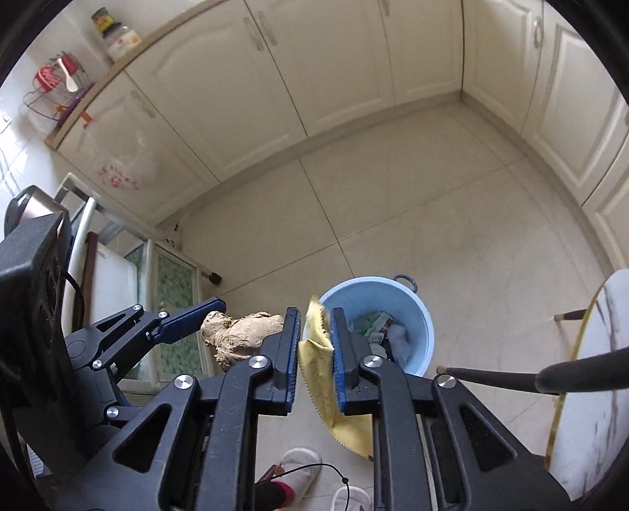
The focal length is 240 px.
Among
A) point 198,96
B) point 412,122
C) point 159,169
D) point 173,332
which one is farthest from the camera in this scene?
point 412,122

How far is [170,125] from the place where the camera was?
2.155ft

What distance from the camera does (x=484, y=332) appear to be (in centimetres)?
54.9

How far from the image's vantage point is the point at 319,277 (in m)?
0.775

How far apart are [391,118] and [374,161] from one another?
0.934 feet

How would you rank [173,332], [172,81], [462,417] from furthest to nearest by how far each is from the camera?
[172,81] → [173,332] → [462,417]

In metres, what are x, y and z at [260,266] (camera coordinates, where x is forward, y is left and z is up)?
(0.846, 0.182, -0.053)

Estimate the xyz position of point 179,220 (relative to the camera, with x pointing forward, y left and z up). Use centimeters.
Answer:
(105.6, 64.8, 15.4)

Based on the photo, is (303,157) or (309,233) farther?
(303,157)

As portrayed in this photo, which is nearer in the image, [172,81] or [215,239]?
[172,81]

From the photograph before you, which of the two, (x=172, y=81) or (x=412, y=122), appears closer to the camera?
(x=172, y=81)

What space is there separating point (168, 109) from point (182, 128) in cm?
9.6

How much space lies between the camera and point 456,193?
0.752 m

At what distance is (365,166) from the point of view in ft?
2.965

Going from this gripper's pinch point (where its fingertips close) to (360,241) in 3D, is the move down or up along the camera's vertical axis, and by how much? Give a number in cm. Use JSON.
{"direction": "up", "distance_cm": 6.9}

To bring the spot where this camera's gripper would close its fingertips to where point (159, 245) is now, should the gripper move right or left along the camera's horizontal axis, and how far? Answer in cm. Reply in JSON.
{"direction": "left", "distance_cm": 44.9}

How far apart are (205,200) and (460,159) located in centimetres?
113.1

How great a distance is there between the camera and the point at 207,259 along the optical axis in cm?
92.8

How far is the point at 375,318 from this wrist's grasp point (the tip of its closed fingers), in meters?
0.514

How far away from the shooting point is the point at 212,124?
2.385 ft

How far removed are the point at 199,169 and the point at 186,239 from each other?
337mm

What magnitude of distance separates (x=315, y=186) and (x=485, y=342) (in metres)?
0.813

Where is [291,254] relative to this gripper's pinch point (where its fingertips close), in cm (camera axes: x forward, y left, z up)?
(70.2, 7.0, 2.6)

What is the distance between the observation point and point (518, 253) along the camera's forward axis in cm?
59.1

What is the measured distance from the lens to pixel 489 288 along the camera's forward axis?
1.943 feet

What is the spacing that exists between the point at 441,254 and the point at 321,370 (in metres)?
0.723

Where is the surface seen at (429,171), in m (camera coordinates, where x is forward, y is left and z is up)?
(0.817, -0.450, 0.306)
